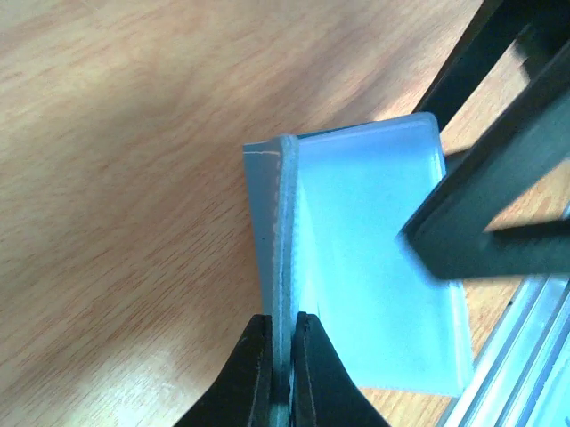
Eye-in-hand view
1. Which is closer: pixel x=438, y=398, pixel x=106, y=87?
Pixel x=106, y=87
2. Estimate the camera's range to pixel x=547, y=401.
0.245 metres
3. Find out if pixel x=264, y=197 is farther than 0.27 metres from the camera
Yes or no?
No
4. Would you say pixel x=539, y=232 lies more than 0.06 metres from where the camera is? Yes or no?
Yes
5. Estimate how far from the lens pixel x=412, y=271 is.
0.118 metres
